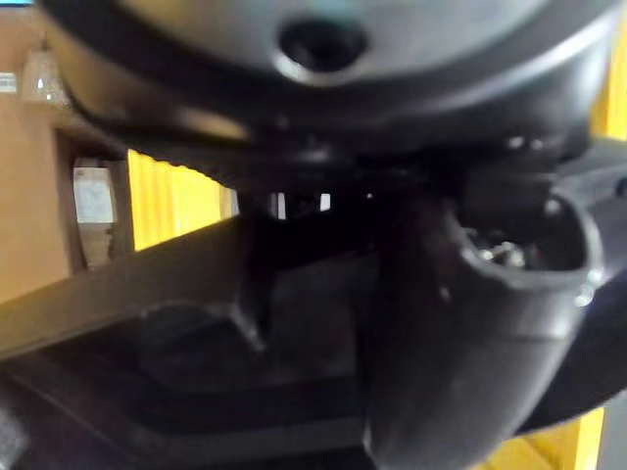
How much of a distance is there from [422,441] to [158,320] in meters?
0.062

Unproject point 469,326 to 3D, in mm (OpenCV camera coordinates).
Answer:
(23, 12, 46)

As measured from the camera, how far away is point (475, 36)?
4.2cm

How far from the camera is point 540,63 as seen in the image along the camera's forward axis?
43mm

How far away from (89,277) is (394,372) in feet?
0.260

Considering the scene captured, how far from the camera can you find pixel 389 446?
6.9cm

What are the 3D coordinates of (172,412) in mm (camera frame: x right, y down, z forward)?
(-38, 40, 73)

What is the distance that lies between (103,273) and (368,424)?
0.255 feet

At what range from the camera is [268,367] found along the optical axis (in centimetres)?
7.0

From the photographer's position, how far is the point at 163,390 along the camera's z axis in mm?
71

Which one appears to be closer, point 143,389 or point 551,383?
point 143,389

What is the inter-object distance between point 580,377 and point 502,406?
80mm

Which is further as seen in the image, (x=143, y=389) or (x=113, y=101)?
(x=143, y=389)

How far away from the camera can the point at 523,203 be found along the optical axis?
0.048 m

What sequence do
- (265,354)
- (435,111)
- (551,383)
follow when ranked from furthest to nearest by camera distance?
(551,383)
(265,354)
(435,111)

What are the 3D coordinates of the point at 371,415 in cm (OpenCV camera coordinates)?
(1.1, 4.0, 7.1)

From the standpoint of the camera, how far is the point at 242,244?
7.0 cm

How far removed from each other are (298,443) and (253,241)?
0.054m

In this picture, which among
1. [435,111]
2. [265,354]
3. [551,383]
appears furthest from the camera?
[551,383]

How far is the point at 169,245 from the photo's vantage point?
0.077 metres

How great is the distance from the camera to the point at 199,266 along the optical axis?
6.8 cm

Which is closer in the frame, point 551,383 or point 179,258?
point 179,258
